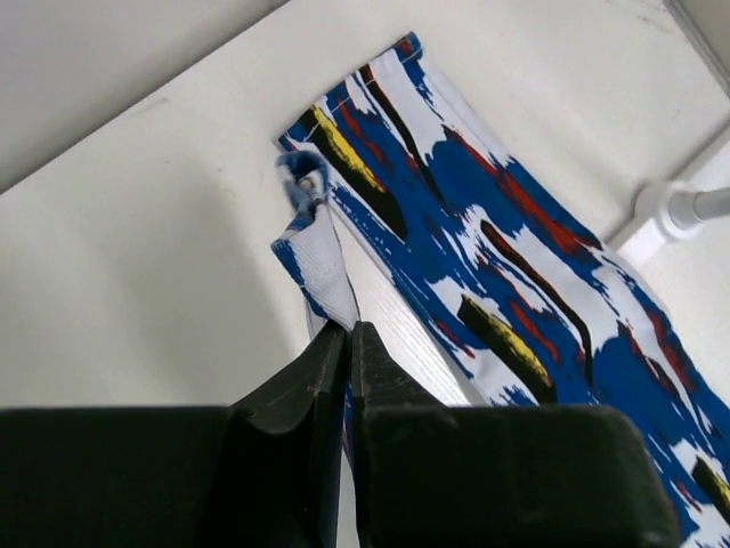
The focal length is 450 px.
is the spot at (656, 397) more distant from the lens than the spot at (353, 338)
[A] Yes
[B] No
A

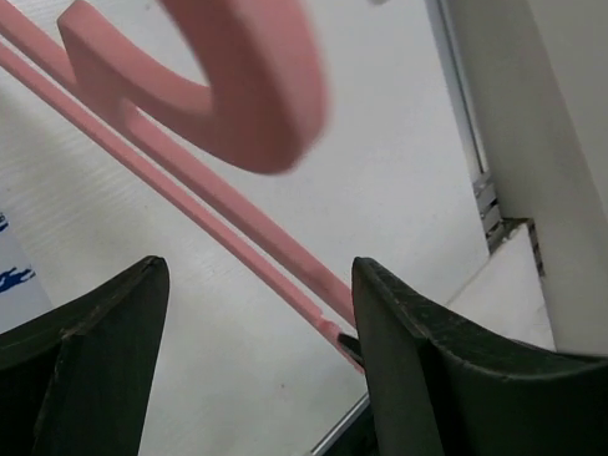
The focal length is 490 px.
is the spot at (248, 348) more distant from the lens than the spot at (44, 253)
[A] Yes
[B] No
A

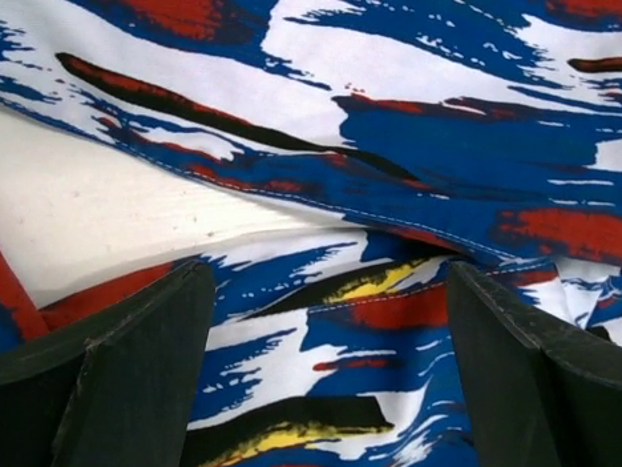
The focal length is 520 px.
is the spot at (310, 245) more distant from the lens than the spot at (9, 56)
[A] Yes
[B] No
A

